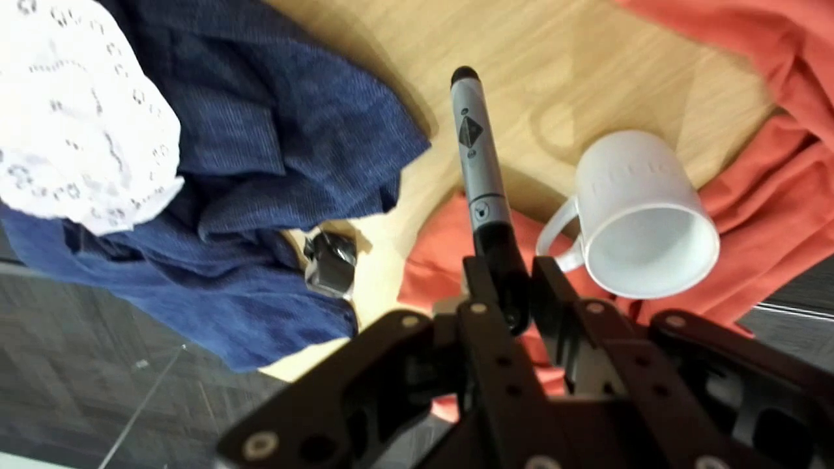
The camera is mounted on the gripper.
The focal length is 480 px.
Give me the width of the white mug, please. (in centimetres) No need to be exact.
roughly 12 centimeters

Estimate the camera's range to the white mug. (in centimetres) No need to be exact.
roughly 35 centimeters

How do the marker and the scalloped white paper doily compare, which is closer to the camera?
the marker

